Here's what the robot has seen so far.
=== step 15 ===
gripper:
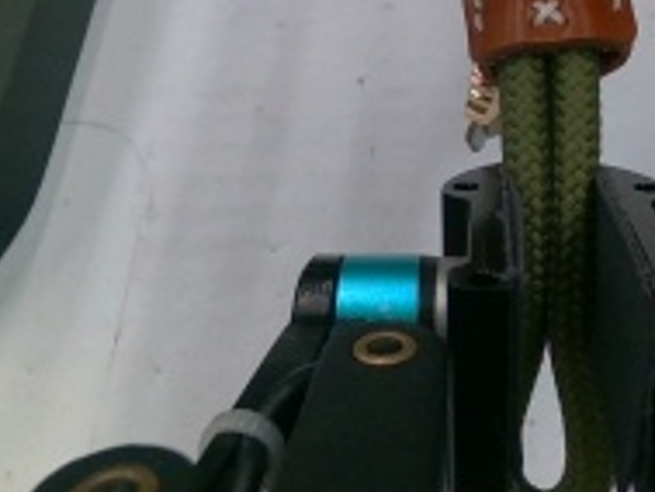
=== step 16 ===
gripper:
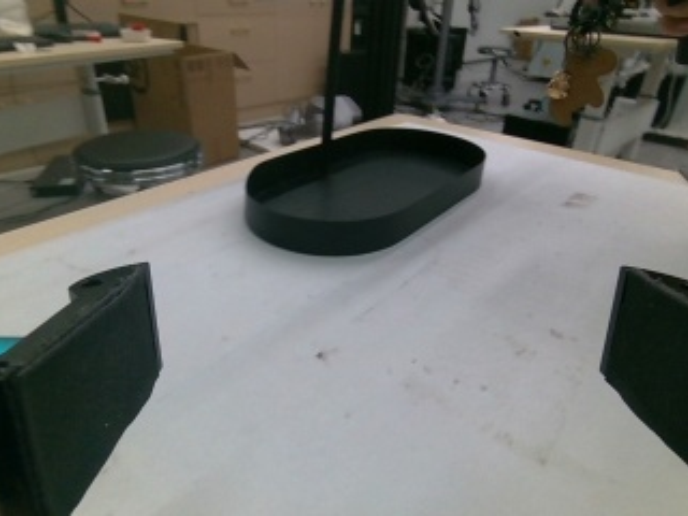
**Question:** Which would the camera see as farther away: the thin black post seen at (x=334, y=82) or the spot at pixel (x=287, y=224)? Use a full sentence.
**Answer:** Seen from the camera, of the thin black post seen at (x=334, y=82) and the spot at pixel (x=287, y=224) the further one is the thin black post seen at (x=334, y=82).

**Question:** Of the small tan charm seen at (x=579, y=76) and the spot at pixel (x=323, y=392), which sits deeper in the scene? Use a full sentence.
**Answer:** Between the spot at pixel (x=323, y=392) and the small tan charm seen at (x=579, y=76), the one that lies farther from the camera is the small tan charm seen at (x=579, y=76).

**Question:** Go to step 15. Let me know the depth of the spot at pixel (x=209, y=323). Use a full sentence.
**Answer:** The picture puts the spot at pixel (x=209, y=323) at a depth of 236mm.

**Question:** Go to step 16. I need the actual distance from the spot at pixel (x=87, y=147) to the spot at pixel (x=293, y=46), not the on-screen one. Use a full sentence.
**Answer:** The distance separating the spot at pixel (x=87, y=147) and the spot at pixel (x=293, y=46) is roughly 2245mm.

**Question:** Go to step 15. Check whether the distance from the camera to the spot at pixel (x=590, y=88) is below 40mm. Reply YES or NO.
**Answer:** NO

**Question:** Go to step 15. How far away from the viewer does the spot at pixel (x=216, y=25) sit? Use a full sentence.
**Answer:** The spot at pixel (x=216, y=25) sits 274mm from the camera.

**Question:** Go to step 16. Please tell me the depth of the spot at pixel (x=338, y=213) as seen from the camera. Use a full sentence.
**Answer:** Along the camera's viewing axis, the spot at pixel (x=338, y=213) is 425mm out.

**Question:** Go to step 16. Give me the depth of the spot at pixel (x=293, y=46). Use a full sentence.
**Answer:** The z-distance from the camera to the spot at pixel (x=293, y=46) is 3077mm.

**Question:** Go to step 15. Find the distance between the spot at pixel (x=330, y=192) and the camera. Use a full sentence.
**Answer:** The spot at pixel (x=330, y=192) appears at a camera distance of 244mm.

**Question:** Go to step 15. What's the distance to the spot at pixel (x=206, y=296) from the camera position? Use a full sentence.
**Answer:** The estimated depth of the spot at pixel (x=206, y=296) from the camera is 239mm.

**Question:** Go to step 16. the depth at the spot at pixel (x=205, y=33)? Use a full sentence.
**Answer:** The depth of the spot at pixel (x=205, y=33) is 2558mm.

